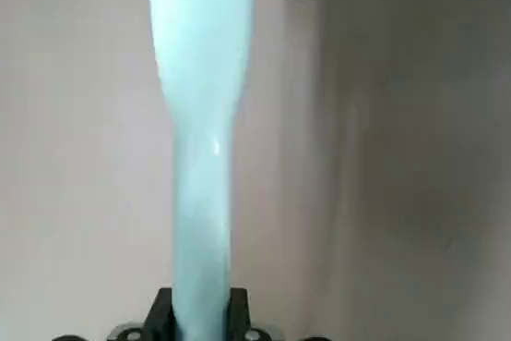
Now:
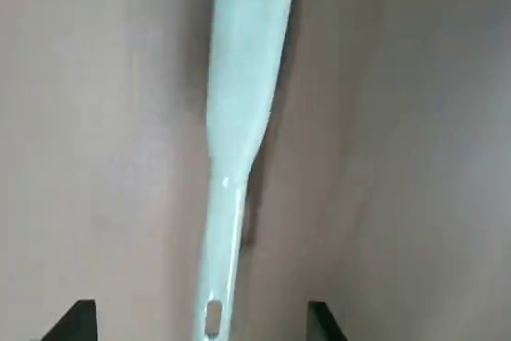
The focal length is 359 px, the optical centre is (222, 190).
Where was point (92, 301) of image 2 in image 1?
on the gripper
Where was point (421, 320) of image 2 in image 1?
[284, 216]
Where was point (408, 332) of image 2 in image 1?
[276, 230]
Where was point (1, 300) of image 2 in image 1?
out of view
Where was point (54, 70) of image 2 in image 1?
out of view
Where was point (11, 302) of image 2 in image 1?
out of view
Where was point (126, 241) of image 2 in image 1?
[31, 159]
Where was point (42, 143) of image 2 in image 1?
out of view
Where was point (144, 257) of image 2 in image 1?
[47, 172]
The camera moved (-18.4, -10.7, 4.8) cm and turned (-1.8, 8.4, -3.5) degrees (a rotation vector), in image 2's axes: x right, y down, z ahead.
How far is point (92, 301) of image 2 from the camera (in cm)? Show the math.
In image 1: it moves with the camera, so can't triangulate
Depth ≈ 13.6 cm
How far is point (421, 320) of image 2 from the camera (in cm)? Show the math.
In image 1: (284, 216)
Lens distortion: small
Corrected for the turn = (284, 216) rotated by (1.8, -8.4, 3.5) degrees = (229, 206)
Shift in x = 229 − 421 = -192 px
Pixels from centre = 229 − 222 = 7 px
Depth = (focal length × move right − pixels from centre × move ahead) ÷ shift = (359 × (-18.4) − 7 × 4.8) ÷ (-192) = (-6605.6 − 33.6) ÷ (-192) = -6639.2 ÷ (-192) = 34.6 cm
